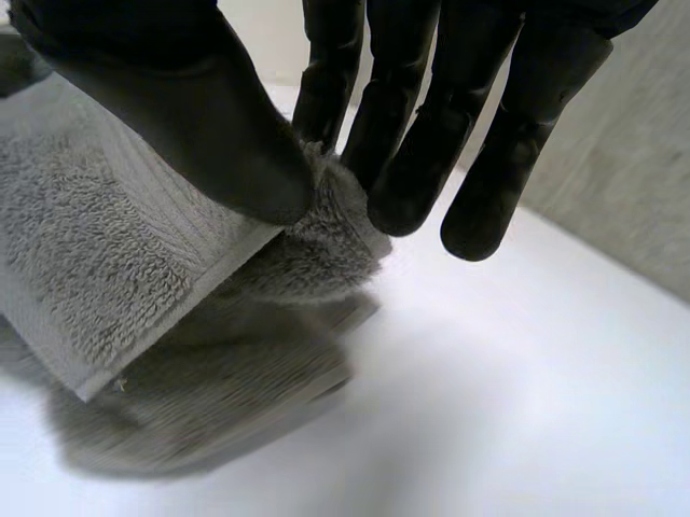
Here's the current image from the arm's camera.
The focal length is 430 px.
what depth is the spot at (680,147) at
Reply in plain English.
The camera is 518 mm from the spot at (680,147).
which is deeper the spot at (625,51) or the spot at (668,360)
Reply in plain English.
My answer is the spot at (625,51).
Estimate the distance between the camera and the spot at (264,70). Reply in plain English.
It's about 842 mm away.
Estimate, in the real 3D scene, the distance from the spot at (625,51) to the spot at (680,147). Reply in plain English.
Close to 142 mm.
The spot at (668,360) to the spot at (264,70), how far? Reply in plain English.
approx 794 mm
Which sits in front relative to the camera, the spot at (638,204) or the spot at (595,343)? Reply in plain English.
The spot at (595,343) is closest.
